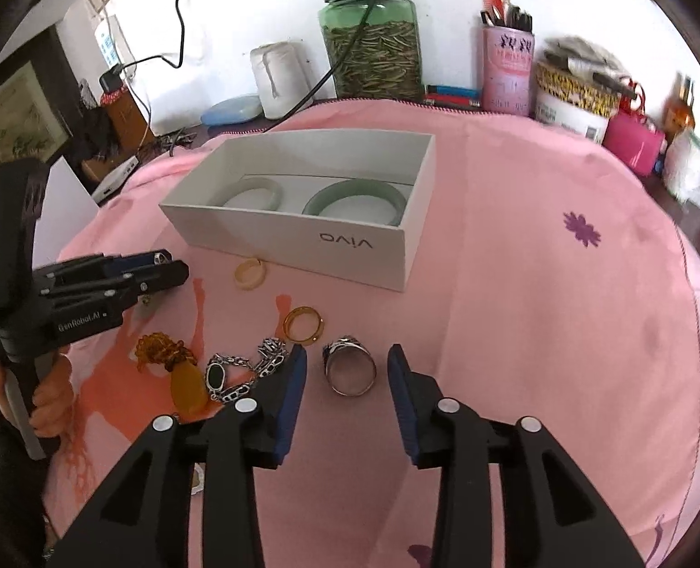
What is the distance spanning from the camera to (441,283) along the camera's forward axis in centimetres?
14.7

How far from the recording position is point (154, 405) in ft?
0.431

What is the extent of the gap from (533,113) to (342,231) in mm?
310

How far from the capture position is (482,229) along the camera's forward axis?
6.37 inches

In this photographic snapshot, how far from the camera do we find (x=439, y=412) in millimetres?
67

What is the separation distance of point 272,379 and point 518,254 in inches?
5.91

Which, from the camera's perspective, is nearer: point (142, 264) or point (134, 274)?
point (134, 274)

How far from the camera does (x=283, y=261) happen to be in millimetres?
169

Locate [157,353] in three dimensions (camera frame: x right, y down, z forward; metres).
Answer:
(-0.116, 0.042, 0.136)

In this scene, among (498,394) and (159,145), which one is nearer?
(498,394)

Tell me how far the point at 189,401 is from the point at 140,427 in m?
0.055

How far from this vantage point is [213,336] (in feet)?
0.504

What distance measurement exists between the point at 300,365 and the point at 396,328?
0.056 m

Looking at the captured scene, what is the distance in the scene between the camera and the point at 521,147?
0.208m

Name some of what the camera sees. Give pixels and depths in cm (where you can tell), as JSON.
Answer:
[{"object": "gold band", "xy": [302, 323]}, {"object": "pale yellow ring", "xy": [250, 273]}, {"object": "white box", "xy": [302, 241], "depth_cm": 14.3}]

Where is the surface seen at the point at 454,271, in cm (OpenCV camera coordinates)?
(5.9, -0.7, 14.9)

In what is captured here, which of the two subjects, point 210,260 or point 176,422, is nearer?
point 176,422

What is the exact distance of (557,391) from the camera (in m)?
0.100
